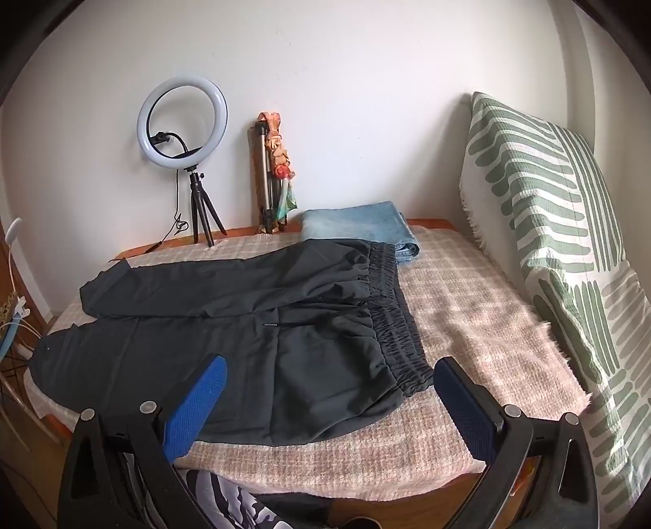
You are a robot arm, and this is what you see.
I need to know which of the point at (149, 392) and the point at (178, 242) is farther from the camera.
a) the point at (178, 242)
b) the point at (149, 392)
a)
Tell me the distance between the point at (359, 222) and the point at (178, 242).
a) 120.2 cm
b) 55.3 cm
b)
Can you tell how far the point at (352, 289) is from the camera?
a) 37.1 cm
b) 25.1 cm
a)
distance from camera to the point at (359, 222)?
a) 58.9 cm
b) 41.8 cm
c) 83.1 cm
a)
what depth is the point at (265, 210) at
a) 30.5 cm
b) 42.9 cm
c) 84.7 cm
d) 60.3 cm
d)
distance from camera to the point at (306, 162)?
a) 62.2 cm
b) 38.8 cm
a)
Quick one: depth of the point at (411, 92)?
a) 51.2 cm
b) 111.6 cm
a)
